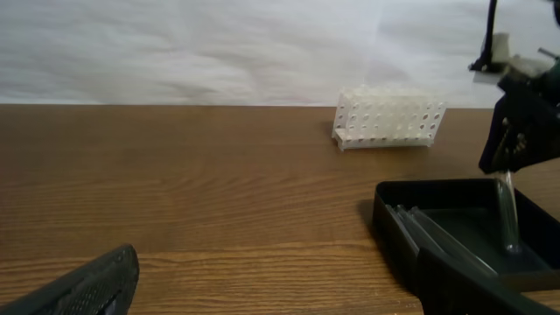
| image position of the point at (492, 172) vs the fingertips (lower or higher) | Higher |
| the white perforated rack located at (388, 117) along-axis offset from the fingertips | 0.374 metres |
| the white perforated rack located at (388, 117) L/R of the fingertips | Right |
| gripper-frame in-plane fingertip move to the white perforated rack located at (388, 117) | Right: 0.173 metres and down: 0.070 metres |
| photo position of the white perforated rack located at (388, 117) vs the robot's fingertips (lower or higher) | Higher |
